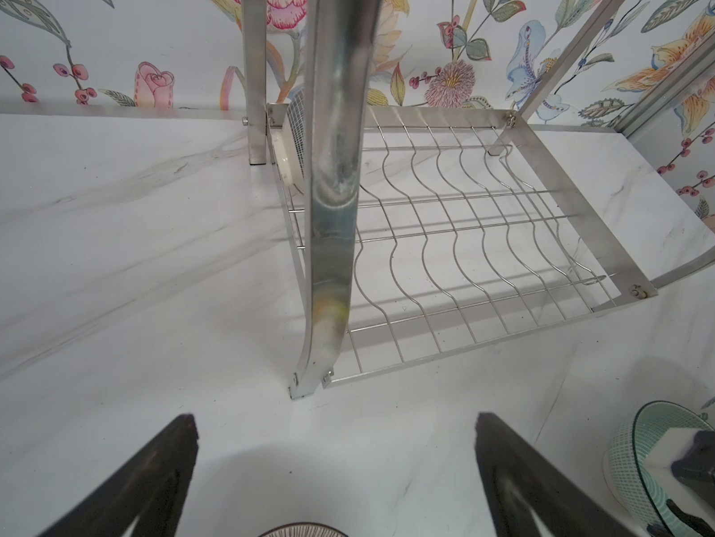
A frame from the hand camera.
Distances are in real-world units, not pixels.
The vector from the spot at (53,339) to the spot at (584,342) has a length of 53.1 cm.
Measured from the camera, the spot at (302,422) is 25.4 cm away.
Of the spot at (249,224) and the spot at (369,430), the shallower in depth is the spot at (369,430).
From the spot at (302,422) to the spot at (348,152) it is 22.2 cm.
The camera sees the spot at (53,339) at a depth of 22.9 cm.
